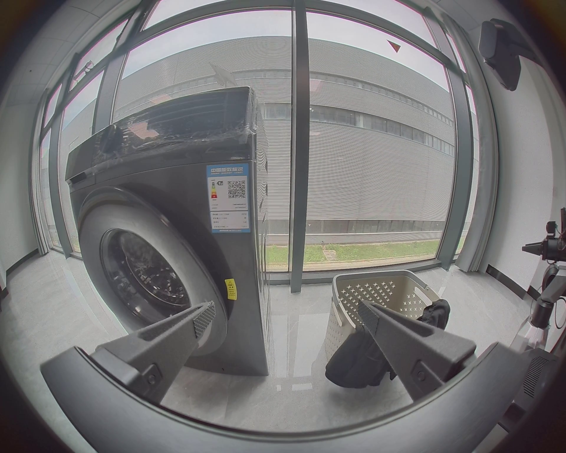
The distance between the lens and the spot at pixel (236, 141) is 19.6 cm.
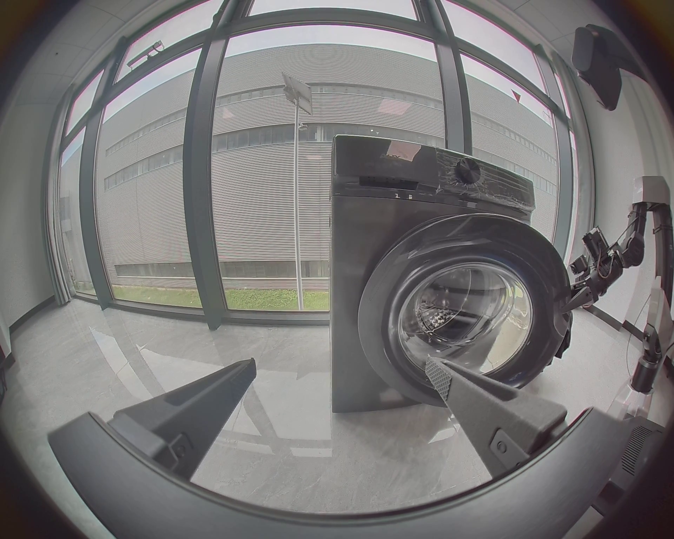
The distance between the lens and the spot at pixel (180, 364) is 68.1 cm.
